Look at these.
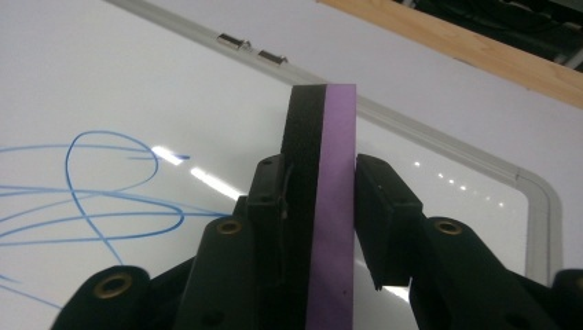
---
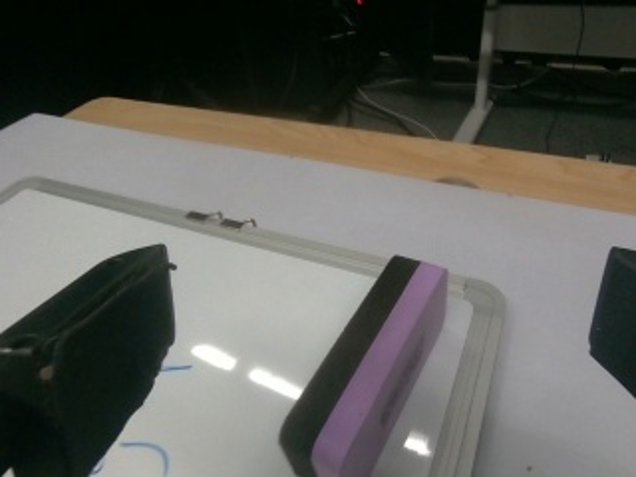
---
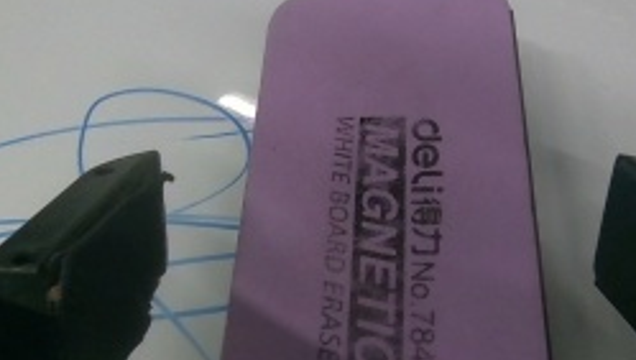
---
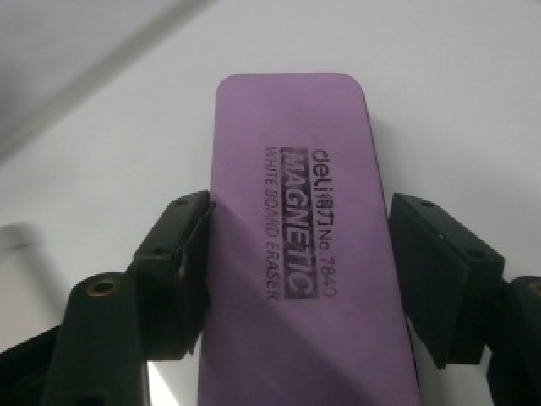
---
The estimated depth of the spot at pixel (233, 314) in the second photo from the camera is 27.0cm.
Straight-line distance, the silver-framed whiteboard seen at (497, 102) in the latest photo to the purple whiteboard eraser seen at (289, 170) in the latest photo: 10.2cm.
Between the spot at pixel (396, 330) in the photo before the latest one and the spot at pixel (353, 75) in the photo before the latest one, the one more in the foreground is the spot at pixel (396, 330) in the photo before the latest one.
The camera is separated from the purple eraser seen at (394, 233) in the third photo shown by 9.0cm.
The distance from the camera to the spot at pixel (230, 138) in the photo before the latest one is 13.9cm.
